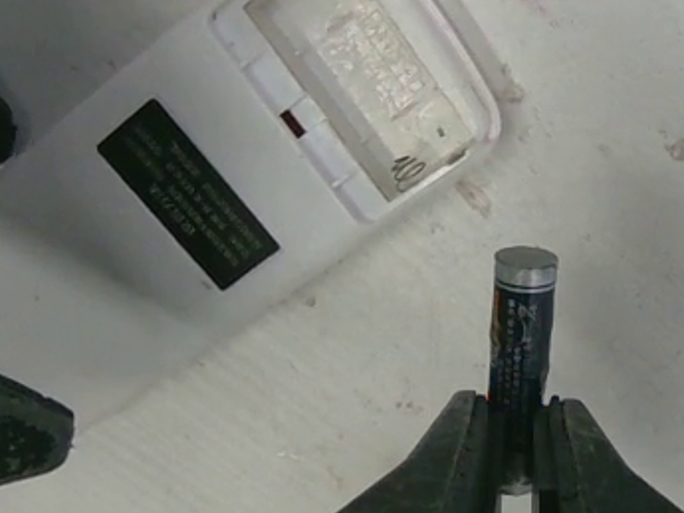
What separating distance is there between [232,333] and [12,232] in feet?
0.160

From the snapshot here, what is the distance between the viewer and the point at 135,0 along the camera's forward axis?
0.190 m

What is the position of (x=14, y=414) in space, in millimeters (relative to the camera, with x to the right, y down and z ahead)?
(-47, 24, 138)

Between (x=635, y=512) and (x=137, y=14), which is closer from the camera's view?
(x=635, y=512)

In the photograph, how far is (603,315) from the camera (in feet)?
0.608

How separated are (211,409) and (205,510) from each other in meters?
0.031

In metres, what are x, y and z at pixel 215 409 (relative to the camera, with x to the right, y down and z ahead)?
(-0.030, 0.038, 0.220)

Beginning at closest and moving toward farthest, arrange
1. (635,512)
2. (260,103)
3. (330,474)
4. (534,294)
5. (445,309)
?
(635,512) → (534,294) → (260,103) → (445,309) → (330,474)

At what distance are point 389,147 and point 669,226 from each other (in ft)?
0.203

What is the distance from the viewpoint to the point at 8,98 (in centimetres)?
20.5

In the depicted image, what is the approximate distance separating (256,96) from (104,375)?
7.3cm

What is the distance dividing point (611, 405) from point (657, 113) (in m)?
0.068

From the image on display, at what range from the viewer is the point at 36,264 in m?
0.197

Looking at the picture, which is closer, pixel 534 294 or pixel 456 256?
pixel 534 294

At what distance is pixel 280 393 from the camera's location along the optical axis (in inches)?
8.42

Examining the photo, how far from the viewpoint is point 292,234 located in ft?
0.588

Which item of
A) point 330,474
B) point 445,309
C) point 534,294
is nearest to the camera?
point 534,294

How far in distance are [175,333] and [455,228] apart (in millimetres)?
63

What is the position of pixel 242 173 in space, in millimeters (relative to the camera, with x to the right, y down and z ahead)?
(-18, -16, 177)

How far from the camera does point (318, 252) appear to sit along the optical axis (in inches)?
7.06

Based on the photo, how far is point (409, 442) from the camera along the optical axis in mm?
210

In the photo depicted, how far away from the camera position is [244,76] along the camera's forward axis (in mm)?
172

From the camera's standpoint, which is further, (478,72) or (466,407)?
(478,72)
